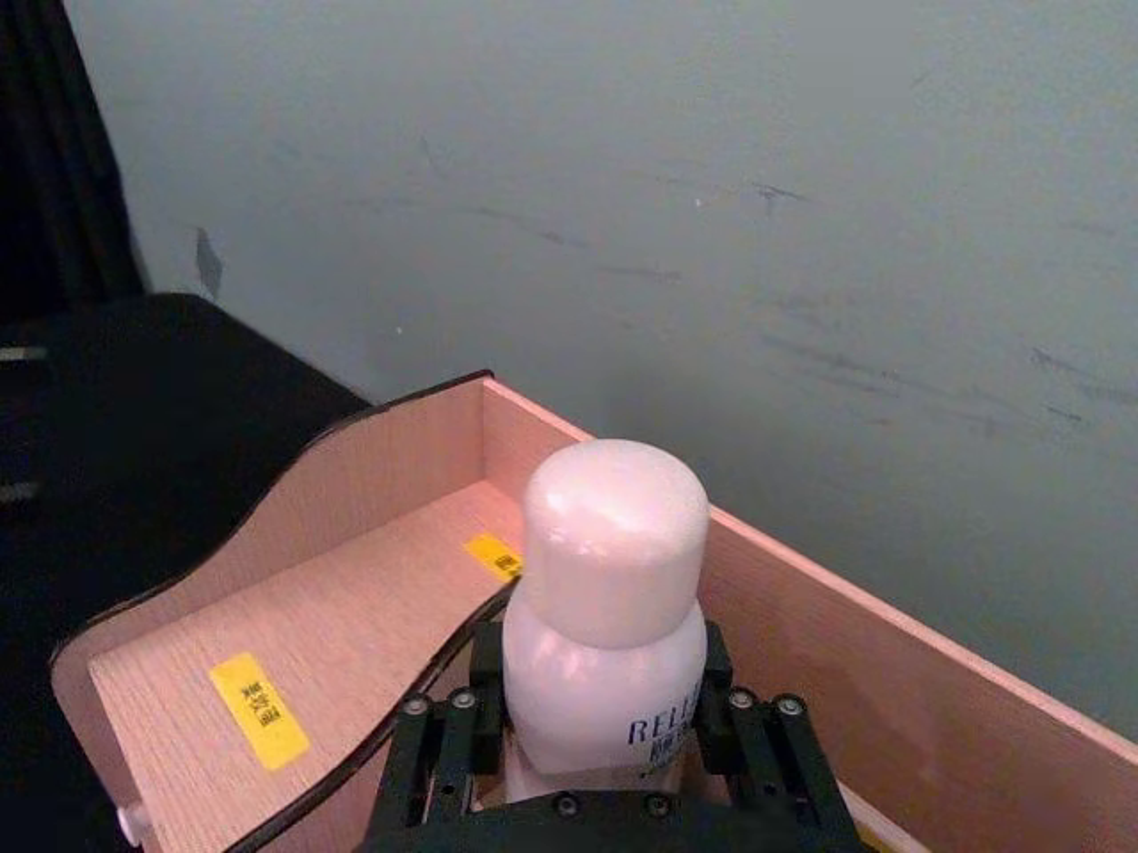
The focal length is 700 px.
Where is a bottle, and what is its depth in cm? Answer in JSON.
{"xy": [601, 631], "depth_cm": 12.3}
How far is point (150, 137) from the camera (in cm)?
69.8
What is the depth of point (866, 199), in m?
0.25
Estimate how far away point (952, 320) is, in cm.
24.6
